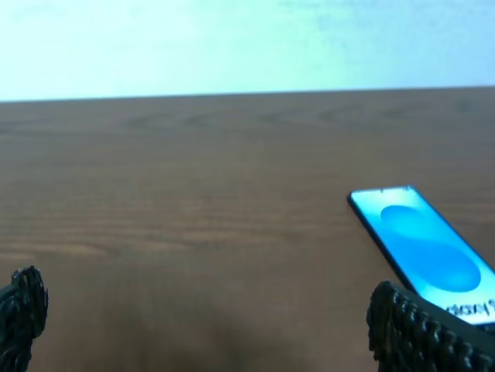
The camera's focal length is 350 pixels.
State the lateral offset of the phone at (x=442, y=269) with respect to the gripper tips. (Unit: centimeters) right: 19.6 cm
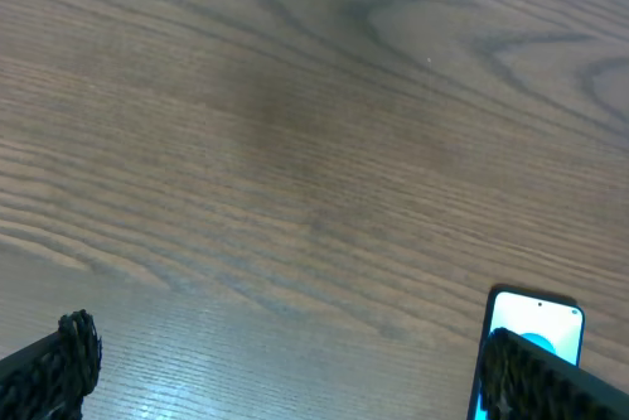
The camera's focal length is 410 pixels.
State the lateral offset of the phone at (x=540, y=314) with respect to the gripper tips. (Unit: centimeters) right: 19.7 cm
